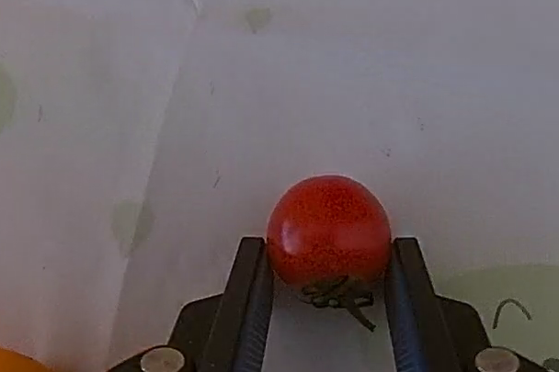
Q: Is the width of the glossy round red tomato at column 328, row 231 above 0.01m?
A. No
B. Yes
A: B. Yes
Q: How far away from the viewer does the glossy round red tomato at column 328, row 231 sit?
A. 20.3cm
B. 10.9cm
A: B. 10.9cm
